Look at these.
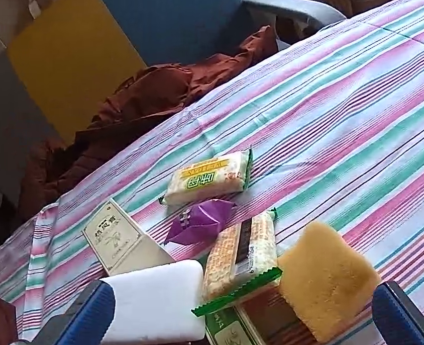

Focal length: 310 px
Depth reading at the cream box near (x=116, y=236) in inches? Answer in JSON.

{"result_in": 11.3}

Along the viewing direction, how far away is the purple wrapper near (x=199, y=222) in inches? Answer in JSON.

{"result_in": 10.4}

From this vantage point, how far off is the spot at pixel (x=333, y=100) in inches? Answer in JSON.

{"result_in": 13.5}

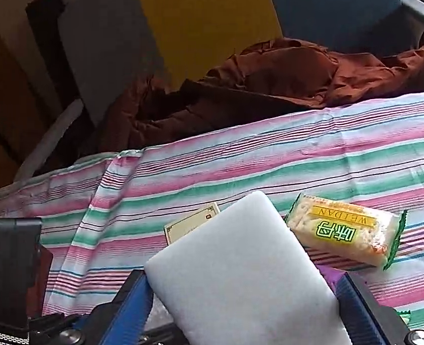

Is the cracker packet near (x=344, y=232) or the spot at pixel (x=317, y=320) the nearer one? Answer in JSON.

{"result": "spot at pixel (x=317, y=320)"}

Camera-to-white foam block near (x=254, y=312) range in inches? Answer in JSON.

{"result_in": 3.8}

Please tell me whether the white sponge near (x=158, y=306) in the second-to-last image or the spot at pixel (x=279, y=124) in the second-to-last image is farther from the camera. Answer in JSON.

{"result": "spot at pixel (x=279, y=124) in the second-to-last image"}

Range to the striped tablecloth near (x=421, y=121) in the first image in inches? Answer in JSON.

{"result_in": 10.1}

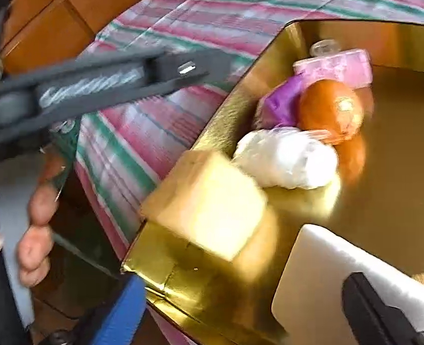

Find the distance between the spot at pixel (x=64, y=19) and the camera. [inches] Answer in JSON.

{"result_in": 26.2}

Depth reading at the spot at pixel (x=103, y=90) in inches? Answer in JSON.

{"result_in": 3.7}

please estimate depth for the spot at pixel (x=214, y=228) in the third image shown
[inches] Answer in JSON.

{"result_in": 7.6}

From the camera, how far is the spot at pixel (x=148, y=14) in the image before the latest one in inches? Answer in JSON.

{"result_in": 34.4}

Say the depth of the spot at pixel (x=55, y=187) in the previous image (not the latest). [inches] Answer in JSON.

{"result_in": 21.6}

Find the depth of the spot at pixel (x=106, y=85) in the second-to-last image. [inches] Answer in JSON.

{"result_in": 40.8}

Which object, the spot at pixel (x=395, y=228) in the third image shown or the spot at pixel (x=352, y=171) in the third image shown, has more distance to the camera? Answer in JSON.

{"result": "spot at pixel (x=352, y=171) in the third image shown"}

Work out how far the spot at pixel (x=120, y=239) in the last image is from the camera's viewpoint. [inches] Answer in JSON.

{"result_in": 11.4}

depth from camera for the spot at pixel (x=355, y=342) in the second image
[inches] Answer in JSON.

{"result_in": 3.1}

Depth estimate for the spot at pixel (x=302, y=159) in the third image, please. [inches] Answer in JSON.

{"result_in": 7.7}

